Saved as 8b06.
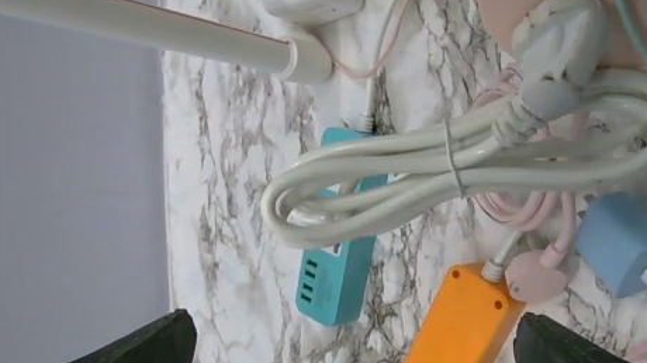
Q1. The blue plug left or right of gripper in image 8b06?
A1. Right.

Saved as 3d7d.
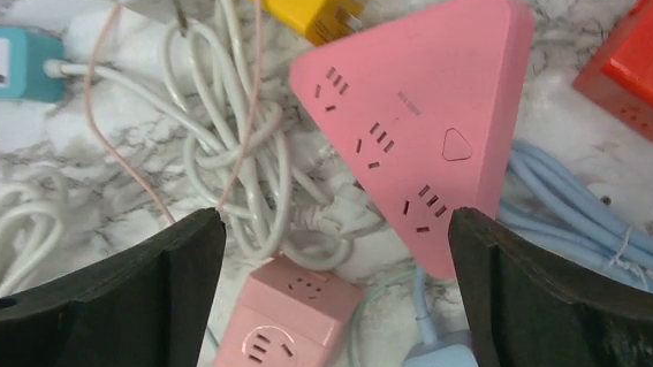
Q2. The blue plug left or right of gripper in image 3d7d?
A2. Left.

